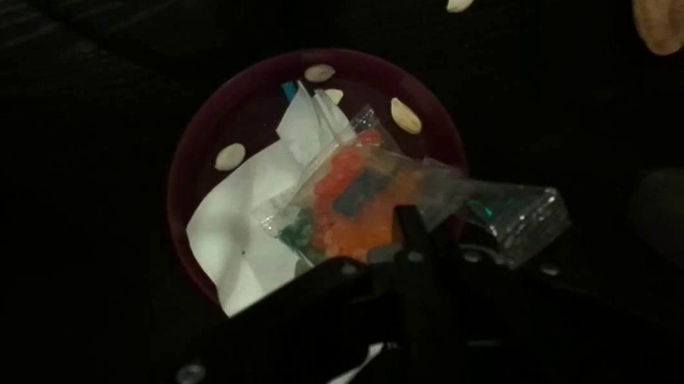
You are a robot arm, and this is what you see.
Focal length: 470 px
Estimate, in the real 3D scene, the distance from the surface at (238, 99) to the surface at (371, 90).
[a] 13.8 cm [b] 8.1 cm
[b]

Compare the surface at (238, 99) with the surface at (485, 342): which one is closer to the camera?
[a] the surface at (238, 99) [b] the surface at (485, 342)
[b]

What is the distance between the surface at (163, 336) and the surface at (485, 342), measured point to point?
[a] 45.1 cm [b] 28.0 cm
[b]

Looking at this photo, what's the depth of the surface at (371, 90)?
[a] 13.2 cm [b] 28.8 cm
[b]

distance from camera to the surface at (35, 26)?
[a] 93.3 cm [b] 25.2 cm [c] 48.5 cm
[b]

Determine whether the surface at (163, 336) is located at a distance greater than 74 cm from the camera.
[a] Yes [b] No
[b]

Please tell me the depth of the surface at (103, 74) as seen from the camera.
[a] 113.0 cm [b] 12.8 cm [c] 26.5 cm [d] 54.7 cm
[c]

